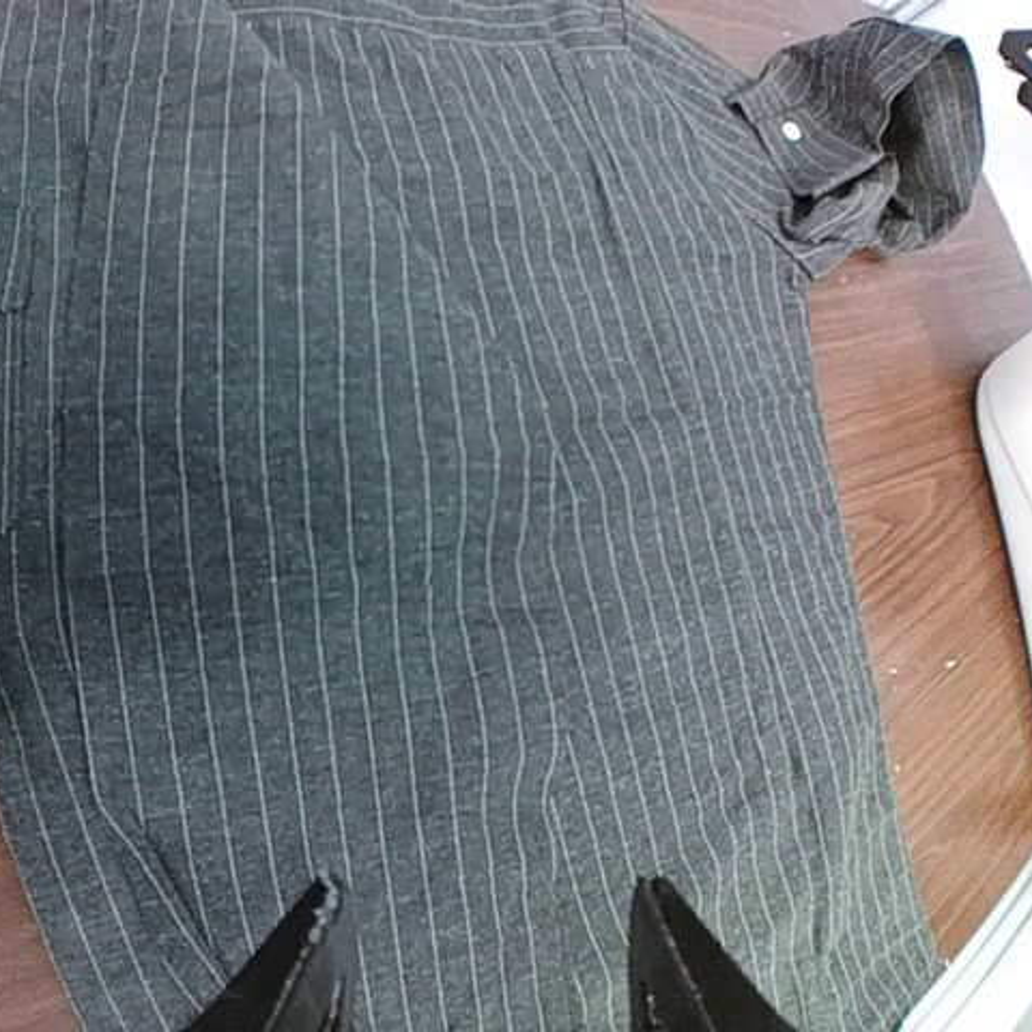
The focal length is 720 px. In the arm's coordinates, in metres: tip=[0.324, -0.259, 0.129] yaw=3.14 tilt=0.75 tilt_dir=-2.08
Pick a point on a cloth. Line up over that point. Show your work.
Cloth: pixel (388, 527)
Where the gripper would land: (327, 798)
Offset right in the image ≈ 0.015 m
Offset up in the image ≈ 0.080 m
Image right, in the arm's axes = (cos(yaw), sin(yaw)) = (cos(3.14), sin(3.14)) = (-1.000, 0.002)
Image up, in the arm's axes = (-sin(yaw), cos(yaw)) = (-0.002, -1.000)
Move = offset right × image right + offset up × image up = 0.015 × (-1.000, 0.002) + 0.080 × (-0.002, -1.000) = (-0.015, -0.080) m
Goal = tip + move = (0.324, -0.259) + (-0.015, -0.080) = (0.309, -0.339) m
Distance to move = √((-0.015)² + (-0.080)²) = 0.081 m
Lined up already (within 0.02 m)? 0.081 ≥ 0.02, so no
